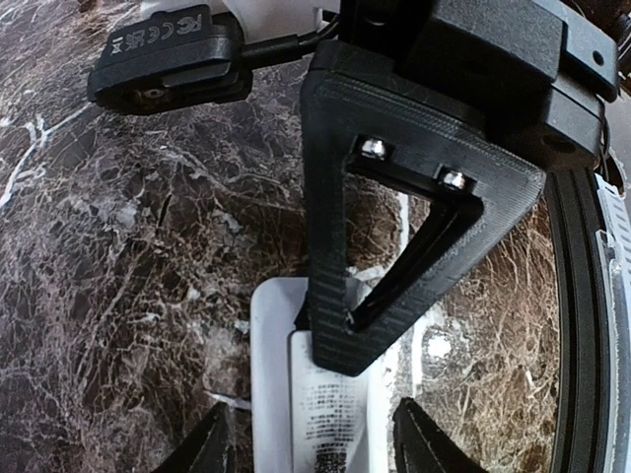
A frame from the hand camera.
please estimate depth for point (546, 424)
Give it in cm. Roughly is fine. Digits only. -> 13
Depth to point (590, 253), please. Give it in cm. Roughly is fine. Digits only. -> 19
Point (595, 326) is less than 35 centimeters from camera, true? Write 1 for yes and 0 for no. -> 1
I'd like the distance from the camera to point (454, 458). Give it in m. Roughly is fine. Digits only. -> 0.06
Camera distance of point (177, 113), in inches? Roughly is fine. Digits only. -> 7
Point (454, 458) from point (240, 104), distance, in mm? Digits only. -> 193
